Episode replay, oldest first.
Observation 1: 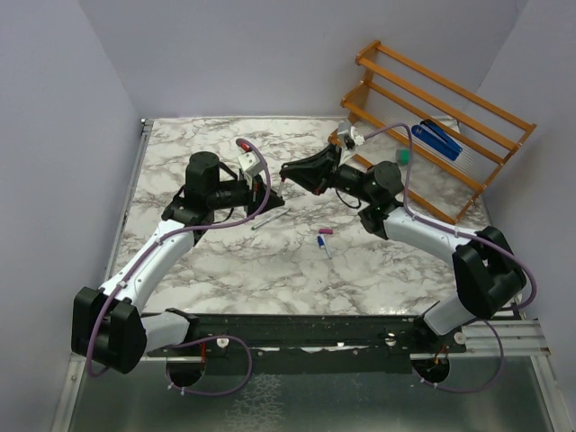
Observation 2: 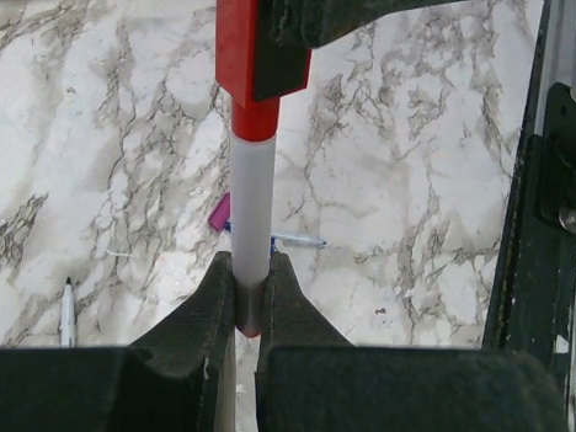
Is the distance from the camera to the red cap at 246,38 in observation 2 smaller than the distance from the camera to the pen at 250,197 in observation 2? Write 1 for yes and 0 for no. 1
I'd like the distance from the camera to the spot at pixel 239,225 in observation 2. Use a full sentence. The z-distance from the camera to the spot at pixel 239,225 in observation 2 is 0.108 m.
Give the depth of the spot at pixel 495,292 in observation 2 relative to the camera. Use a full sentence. The range from the camera to the spot at pixel 495,292 in observation 2 is 0.439 m.
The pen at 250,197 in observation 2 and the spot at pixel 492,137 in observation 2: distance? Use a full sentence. The straight-line distance between the pen at 250,197 in observation 2 and the spot at pixel 492,137 in observation 2 is 0.483 m.
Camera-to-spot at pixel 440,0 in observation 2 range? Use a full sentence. The spot at pixel 440,0 in observation 2 appears at a camera distance of 0.097 m.
